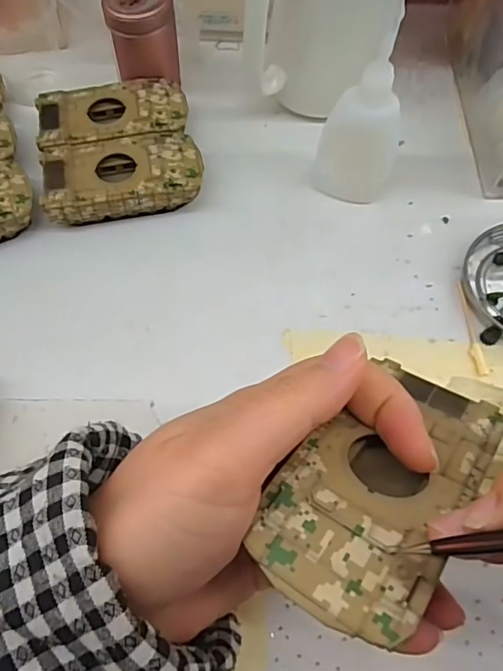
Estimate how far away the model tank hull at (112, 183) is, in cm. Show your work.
Opposite edges: (42, 190), (204, 166)
True size ≈ 10.2 cm
Apparent size = √((204 - 42)² + (190 - 166)²) = 164 px
Focal length ≈ 510 px
Depth = focal length · true size / apparent size = 510 · 10.2 / 164 = 31.7 cm
